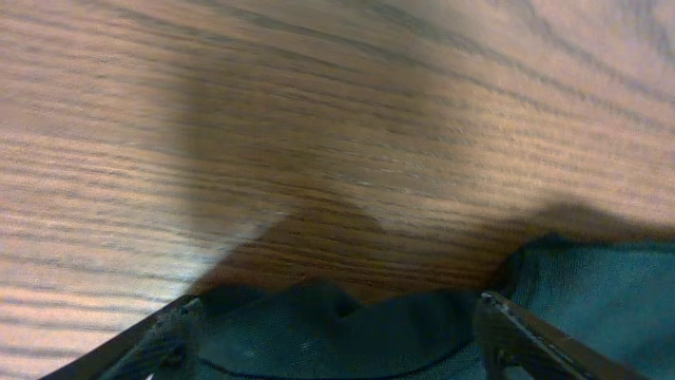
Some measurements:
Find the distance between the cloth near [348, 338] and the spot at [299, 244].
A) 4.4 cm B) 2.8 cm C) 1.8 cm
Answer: A)
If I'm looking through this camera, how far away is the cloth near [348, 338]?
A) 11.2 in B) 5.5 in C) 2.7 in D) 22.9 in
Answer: B)
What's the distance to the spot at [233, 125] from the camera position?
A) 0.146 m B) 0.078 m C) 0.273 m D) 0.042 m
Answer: A)
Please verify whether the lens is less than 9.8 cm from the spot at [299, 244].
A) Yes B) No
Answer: B)
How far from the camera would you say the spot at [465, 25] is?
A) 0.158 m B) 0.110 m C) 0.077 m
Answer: A)
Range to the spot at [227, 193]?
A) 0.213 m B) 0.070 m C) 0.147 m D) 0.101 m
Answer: C)
